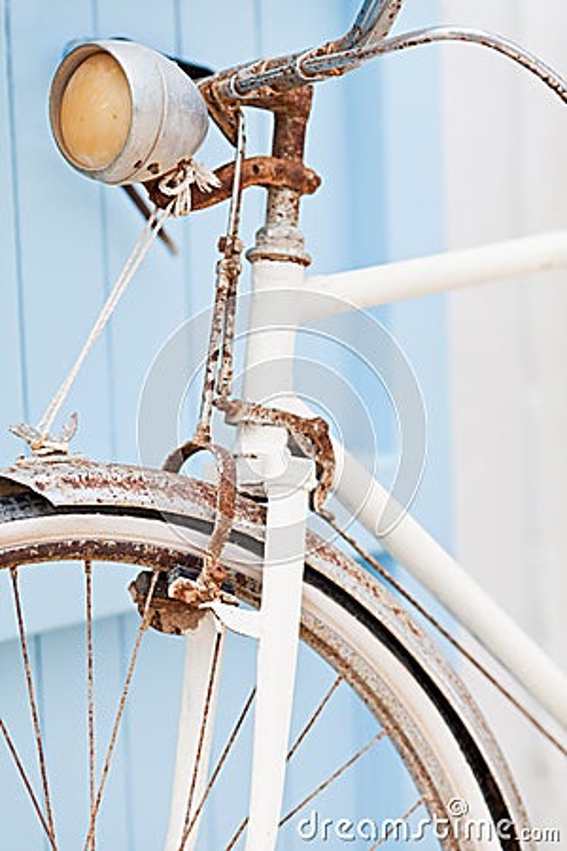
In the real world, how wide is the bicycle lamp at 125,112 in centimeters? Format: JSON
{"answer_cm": 9}
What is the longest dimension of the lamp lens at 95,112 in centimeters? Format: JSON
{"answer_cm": 7}
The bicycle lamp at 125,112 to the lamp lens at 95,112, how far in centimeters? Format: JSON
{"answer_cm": 3}
